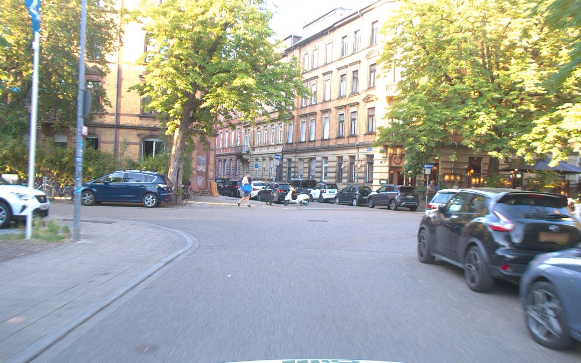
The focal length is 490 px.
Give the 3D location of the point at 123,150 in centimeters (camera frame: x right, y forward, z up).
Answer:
(-1155, 3275, 182)

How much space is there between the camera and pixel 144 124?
35048 mm

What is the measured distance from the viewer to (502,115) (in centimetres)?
2796

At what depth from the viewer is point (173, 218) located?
1765 cm

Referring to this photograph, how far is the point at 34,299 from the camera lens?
232 inches

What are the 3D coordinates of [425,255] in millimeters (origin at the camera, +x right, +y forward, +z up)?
(2633, 9856, -1486)

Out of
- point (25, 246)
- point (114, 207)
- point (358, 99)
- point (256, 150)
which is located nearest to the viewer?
point (25, 246)

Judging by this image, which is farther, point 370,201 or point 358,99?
point 358,99

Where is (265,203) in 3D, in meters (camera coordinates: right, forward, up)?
(-1.92, 31.84, -1.53)

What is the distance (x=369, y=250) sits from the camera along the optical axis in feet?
36.7

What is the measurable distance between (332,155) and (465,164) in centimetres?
1229

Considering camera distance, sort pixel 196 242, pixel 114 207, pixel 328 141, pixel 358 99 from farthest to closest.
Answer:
pixel 328 141 → pixel 358 99 → pixel 114 207 → pixel 196 242

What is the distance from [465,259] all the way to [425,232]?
6.52 feet

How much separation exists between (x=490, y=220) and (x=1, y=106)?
2463 cm

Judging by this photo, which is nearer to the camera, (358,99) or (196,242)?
(196,242)

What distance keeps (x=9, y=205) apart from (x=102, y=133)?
24296 millimetres

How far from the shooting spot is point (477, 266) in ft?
24.4

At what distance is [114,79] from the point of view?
3492 centimetres

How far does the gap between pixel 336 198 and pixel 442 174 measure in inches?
328

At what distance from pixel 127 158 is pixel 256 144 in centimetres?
2837

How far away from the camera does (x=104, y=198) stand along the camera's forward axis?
22984 millimetres

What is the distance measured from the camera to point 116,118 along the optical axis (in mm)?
34869

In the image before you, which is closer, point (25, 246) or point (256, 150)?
point (25, 246)
